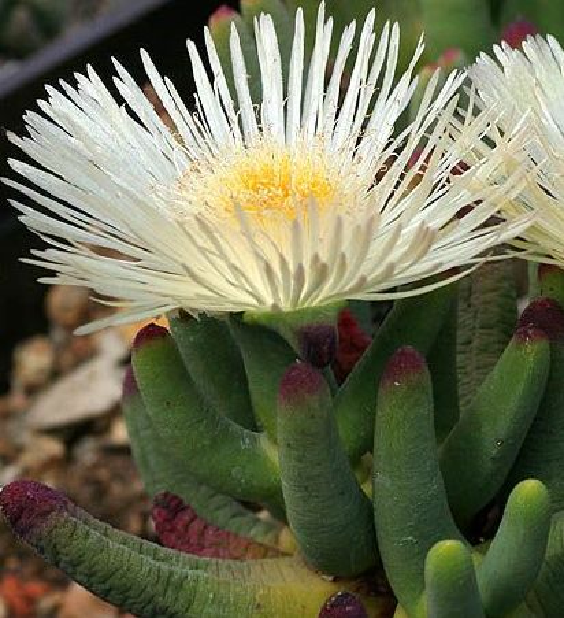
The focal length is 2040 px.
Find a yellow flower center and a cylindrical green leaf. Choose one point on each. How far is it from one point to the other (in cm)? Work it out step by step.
Yellow flower center: pixel (266, 182), depth ≈ 22.0 cm
Cylindrical green leaf: pixel (322, 478), depth ≈ 20.5 cm
Difference in the image plane ≈ 3.1 cm
Depth difference = 22.0 - 20.5 = 1.5 cm
Distance = √(difference in the image plane² + depth difference²) = √(3.1² + 1.5²) = 3.4 cm
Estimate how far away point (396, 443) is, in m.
0.20
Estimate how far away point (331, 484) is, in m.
0.21
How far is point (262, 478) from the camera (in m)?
0.22
